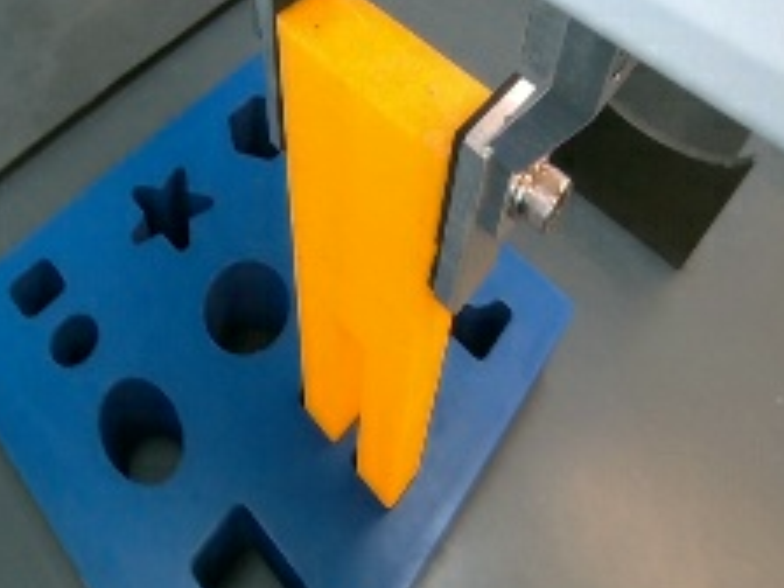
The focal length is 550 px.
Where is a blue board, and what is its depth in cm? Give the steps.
Location: (152, 320)
Opposite edges: (19, 249), (429, 555)
Apparent size = sqrt((429 - 19)^2 + (555 - 249)^2) = 512 px
Actual size: about 23.0 cm
Depth = focal length * actual size / apparent size = 550 * 23.0 / 512 = 24.7 cm
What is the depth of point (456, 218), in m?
0.115
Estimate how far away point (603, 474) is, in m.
0.296
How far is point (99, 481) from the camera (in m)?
0.231
